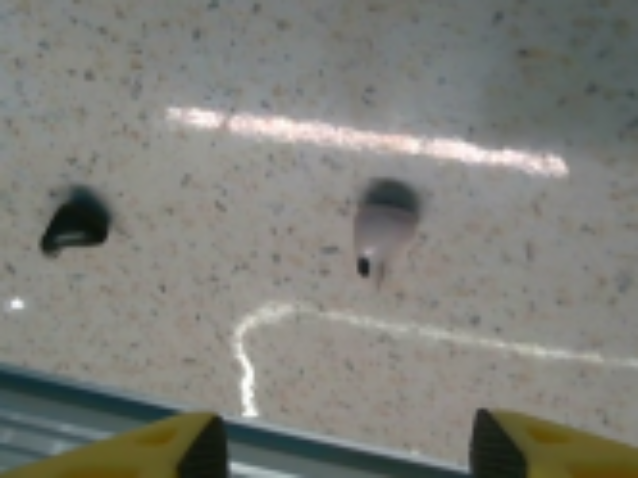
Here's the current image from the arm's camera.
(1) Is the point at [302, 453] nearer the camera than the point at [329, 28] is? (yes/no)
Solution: no
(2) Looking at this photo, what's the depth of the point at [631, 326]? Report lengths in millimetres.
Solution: 141mm
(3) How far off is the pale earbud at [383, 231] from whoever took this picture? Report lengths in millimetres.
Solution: 130mm
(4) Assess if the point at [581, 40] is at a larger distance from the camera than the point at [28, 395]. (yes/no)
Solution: no
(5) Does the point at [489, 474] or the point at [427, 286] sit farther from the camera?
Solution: the point at [427, 286]
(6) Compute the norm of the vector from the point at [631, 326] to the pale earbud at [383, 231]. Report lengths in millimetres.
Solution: 76mm
